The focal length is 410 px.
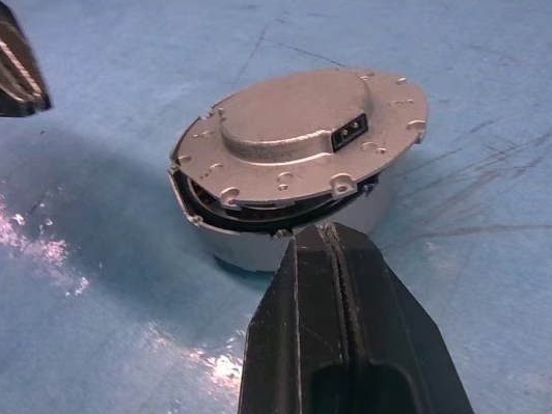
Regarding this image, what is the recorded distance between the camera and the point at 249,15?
0.33m

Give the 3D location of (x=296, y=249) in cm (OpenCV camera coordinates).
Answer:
(0.4, 0.9, 8.3)

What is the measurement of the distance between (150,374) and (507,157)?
17.3 centimetres

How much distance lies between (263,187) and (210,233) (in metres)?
0.03

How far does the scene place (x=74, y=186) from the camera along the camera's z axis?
0.765ft

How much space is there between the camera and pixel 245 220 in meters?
0.15

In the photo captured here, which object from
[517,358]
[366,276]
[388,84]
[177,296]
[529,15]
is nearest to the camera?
[366,276]

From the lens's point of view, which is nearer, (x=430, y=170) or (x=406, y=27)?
(x=430, y=170)

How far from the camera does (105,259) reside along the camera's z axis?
19.2 centimetres

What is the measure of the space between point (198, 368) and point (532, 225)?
0.14 m

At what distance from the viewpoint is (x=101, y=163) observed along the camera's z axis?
0.790 ft

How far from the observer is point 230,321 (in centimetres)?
15.9

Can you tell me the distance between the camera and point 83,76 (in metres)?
0.32

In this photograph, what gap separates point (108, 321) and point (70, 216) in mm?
75

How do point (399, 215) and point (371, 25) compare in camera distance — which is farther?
point (371, 25)

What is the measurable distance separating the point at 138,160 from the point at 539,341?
0.21 metres

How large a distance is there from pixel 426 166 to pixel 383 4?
162 mm

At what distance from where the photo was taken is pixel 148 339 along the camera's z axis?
0.16 m

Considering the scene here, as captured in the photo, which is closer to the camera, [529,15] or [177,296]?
[177,296]

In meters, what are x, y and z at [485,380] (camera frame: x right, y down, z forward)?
(0.065, 0.054, 0.127)

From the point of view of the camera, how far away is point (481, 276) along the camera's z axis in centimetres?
14.9

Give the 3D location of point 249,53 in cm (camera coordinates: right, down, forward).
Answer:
(-1.9, -10.9, 28.6)

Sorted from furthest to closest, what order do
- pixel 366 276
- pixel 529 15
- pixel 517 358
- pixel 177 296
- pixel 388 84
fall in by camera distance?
1. pixel 529 15
2. pixel 177 296
3. pixel 388 84
4. pixel 517 358
5. pixel 366 276
